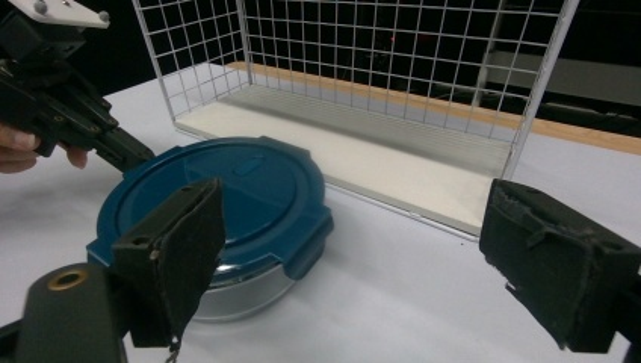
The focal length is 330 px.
the surface at <380, 150> camera depth:
36.1 cm
the surface at <185, 254> camera depth:
7.2 cm
the surface at <275, 327> camera depth:
21.4 cm
the surface at <301, 335> camera depth:
20.9 cm
